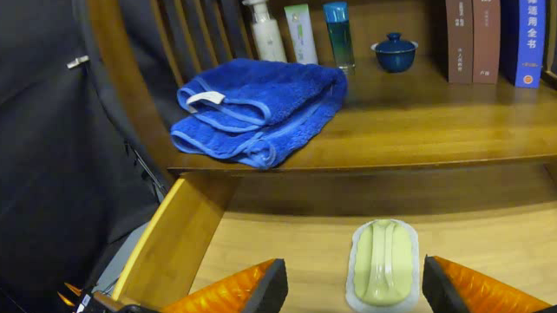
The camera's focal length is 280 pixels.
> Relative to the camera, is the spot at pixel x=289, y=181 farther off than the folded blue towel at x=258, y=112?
yes
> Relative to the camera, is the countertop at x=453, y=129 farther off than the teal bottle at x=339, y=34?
no
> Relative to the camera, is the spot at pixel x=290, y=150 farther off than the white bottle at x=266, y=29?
no
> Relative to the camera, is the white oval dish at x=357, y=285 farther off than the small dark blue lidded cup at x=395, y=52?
no
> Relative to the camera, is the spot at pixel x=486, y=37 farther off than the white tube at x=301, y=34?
no
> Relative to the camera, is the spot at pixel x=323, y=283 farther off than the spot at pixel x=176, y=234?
no
